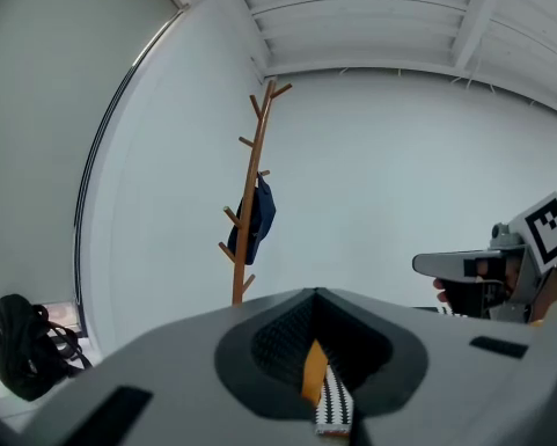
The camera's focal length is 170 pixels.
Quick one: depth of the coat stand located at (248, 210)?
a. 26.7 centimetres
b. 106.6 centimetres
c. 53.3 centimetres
c. 53.3 centimetres
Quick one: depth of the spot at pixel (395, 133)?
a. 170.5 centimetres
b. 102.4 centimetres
b. 102.4 centimetres
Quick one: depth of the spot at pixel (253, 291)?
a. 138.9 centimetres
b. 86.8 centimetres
a. 138.9 centimetres
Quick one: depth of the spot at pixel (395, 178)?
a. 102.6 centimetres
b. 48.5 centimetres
a. 102.6 centimetres
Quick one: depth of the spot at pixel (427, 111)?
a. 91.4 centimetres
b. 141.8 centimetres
a. 91.4 centimetres
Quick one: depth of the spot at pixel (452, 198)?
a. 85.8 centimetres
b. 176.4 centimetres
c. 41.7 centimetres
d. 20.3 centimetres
a. 85.8 centimetres
